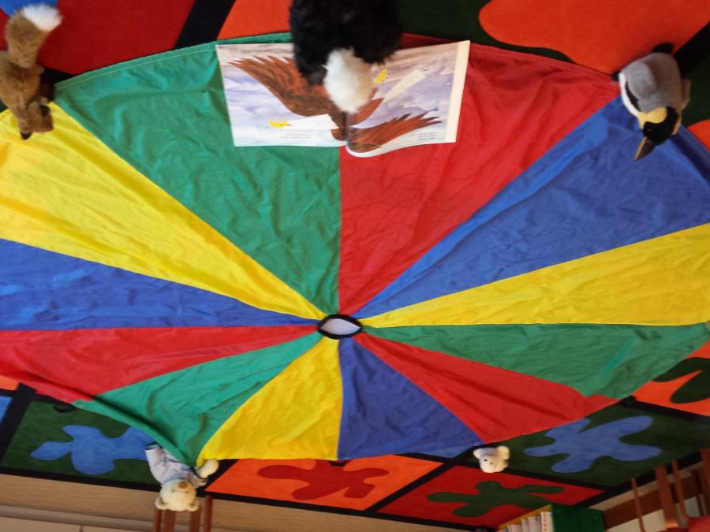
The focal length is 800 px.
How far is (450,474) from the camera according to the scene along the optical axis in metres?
3.91

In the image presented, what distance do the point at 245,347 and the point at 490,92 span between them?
122cm

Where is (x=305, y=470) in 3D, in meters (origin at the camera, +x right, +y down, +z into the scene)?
(-0.23, 0.97, 3.77)

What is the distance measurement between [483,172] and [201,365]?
1203 millimetres

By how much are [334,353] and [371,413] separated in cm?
40

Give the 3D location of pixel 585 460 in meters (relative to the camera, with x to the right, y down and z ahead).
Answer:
(1.09, 0.92, 3.79)

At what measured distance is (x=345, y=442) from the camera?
3.10 metres

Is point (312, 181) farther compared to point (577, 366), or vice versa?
point (577, 366)

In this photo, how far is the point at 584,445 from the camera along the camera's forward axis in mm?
3625

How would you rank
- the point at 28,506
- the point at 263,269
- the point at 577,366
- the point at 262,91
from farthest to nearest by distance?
the point at 28,506, the point at 577,366, the point at 263,269, the point at 262,91

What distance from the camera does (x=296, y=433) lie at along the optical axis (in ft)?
9.98

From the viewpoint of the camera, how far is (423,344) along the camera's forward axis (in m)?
2.63

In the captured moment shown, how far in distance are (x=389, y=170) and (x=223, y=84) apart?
0.47 metres

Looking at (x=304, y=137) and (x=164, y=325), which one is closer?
(x=304, y=137)

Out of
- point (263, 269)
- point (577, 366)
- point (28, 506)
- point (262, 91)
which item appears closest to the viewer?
point (262, 91)

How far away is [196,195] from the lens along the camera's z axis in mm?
2030

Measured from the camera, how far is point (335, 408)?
2929 millimetres

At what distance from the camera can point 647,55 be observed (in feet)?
5.80

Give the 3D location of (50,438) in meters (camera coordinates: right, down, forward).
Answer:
(-1.32, 0.75, 3.43)

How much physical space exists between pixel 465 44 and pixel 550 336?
3.85ft

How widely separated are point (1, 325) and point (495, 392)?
1659mm

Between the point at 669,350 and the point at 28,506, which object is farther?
the point at 28,506

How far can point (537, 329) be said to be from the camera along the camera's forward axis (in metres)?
2.53
